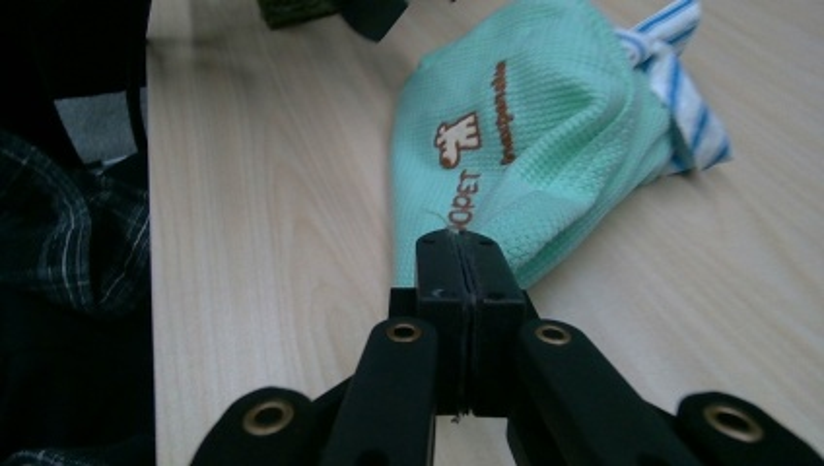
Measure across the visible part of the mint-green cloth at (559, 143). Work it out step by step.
Actual size: about 12.5 cm
Edge pixels: (393, 143), (671, 143)
Apparent size = 671 - 393 = 278 px
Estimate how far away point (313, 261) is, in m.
0.18
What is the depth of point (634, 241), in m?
0.18
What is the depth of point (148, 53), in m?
0.30
